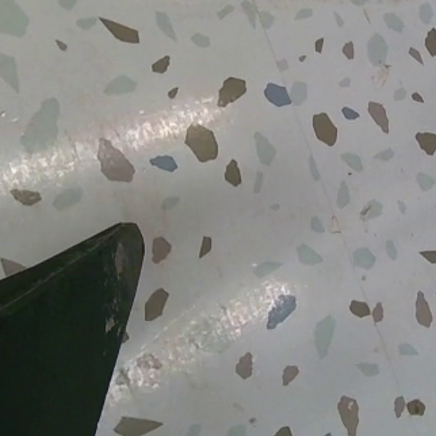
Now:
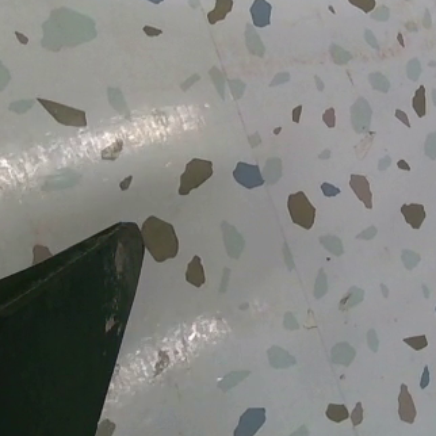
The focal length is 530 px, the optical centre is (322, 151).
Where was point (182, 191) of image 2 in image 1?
[220, 104]
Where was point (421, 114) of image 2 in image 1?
[434, 53]
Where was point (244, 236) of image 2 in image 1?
[274, 147]
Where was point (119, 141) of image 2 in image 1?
[167, 57]
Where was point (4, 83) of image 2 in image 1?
[72, 3]
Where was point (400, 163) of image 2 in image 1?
[414, 95]
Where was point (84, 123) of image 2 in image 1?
[137, 41]
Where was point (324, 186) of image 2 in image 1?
[345, 110]
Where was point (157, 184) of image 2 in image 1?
[199, 96]
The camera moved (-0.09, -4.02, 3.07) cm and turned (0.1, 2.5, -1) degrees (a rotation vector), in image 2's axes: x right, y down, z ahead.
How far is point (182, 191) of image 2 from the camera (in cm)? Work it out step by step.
In image 1: (220, 104)
Lens distortion: small
Corrected for the turn = (220, 104) rotated by (-0.1, -2.5, 1) degrees = (197, 103)
Disparity in y = 103 - 191 = -88 px
Pixels from centre = 103 - 151 = -48 px
Depth = (focal length * move down - pixels from centre * move ahead) / disparity = (530 * (-4.02) - (-48) * 3.07) / (-88) = (-2130.6 - (-147.36)) / (-88) = -1983.24 / (-88) = 22.5 cm
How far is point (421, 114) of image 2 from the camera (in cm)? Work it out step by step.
In image 1: (434, 53)
Lens distortion: small
Corrected for the turn = (434, 53) rotated by (-0.1, -2.5, 1) degrees = (412, 57)
Disparity in y = 57 - 114 = -57 px
Pixels from centre = 57 - 151 = -94 px
Depth = (focal length * move down - pixels from centre * move ahead) / disparity = (530 * (-4.02) - (-94) * 3.07) / (-57) = (-2130.6 - (-288.58)) / (-57) = -1842.02 / (-57) = 32.3 cm
